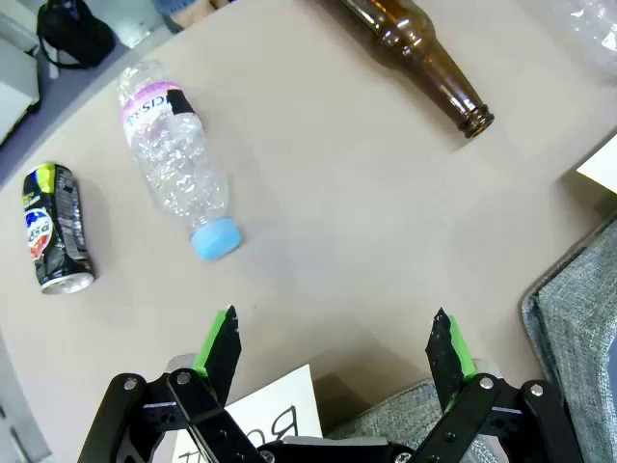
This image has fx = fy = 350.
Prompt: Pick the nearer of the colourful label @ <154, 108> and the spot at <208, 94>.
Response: The colourful label @ <154, 108>

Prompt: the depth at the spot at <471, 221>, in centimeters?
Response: 23.1 centimeters

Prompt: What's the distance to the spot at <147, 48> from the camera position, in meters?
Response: 1.313 meters

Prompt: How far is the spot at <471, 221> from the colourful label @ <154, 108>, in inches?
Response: 9.4 inches

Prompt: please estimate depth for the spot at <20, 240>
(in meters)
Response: 0.299 meters

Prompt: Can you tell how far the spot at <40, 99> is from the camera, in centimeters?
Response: 141.6 centimeters

